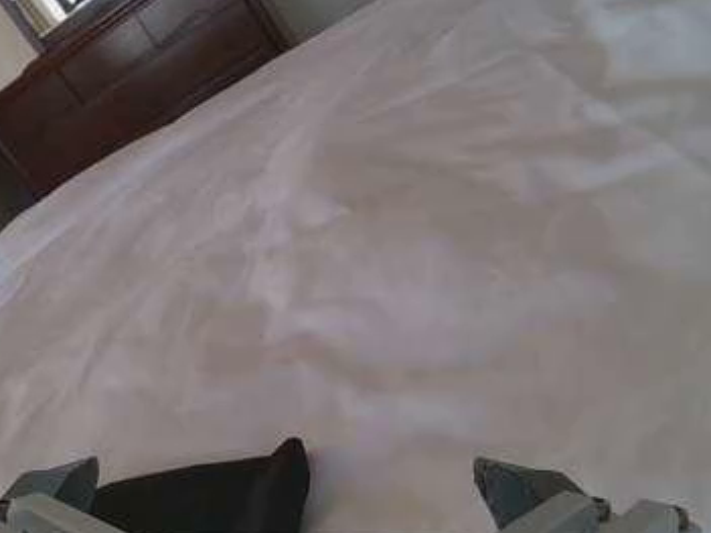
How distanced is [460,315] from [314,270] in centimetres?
14.3

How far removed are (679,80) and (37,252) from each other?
0.920 metres

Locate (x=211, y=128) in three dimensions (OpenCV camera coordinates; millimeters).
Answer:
(-208, -198, 1133)

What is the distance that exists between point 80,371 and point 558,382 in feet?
1.341

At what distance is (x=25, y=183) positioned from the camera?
9.845 ft

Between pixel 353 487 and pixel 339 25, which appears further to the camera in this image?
pixel 339 25

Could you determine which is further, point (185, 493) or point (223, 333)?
point (223, 333)

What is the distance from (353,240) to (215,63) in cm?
250.0

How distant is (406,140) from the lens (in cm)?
62.9

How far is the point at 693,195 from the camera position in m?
0.398

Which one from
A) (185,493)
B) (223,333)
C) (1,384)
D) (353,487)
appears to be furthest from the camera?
(1,384)

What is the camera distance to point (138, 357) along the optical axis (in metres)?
0.568

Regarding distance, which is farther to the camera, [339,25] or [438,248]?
[339,25]

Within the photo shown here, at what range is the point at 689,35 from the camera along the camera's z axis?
0.524m

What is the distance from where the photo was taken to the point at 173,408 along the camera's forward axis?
0.481m

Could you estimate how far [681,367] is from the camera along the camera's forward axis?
1.020ft

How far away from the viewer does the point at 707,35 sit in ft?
1.670

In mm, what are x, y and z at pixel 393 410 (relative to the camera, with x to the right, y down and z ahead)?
(18, 69, 384)

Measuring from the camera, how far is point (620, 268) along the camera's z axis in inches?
15.04

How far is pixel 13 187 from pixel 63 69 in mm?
632

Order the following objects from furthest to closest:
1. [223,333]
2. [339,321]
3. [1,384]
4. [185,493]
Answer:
1. [1,384]
2. [223,333]
3. [339,321]
4. [185,493]

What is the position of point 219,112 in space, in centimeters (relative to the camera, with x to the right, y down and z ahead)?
(-21.1, -23.7, 121.5)

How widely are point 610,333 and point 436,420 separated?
8.3 centimetres
